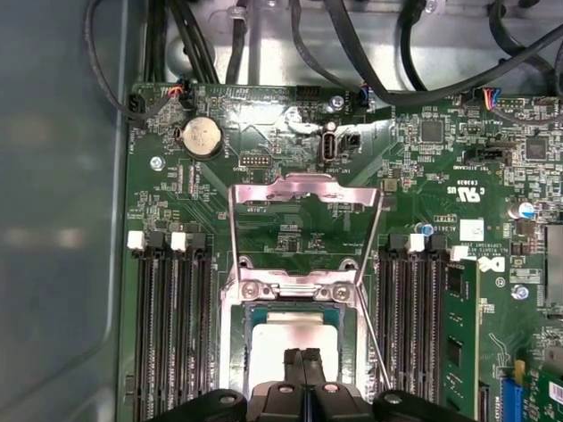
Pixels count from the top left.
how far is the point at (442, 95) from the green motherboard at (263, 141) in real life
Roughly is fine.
10 centimetres.
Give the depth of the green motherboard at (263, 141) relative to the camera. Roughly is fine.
19 centimetres.
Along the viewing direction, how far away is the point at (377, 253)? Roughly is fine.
19 centimetres.
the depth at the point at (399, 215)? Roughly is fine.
19 centimetres.
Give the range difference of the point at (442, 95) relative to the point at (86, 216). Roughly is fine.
3 centimetres.
